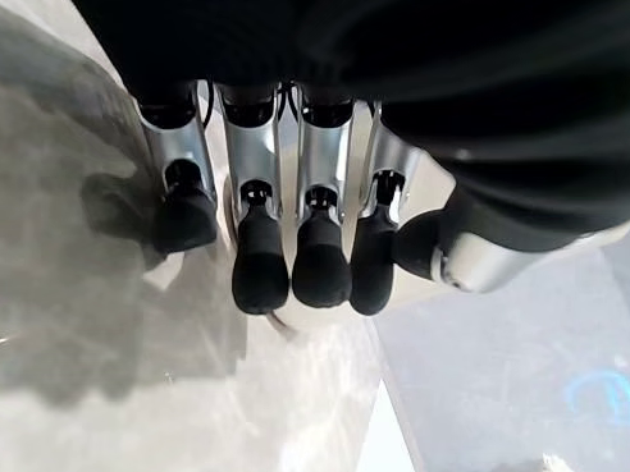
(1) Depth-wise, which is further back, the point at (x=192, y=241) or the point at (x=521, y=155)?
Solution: The point at (x=192, y=241) is further away.
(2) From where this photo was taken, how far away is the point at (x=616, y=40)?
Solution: It's roughly 49 millimetres from the lens.
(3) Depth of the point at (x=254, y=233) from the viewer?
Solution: 127 millimetres.
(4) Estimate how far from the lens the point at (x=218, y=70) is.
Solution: It's about 79 millimetres away.
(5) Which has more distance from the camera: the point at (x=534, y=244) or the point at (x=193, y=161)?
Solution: The point at (x=193, y=161) is farther.
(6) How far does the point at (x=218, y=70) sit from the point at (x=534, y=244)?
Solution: About 73 millimetres apart.
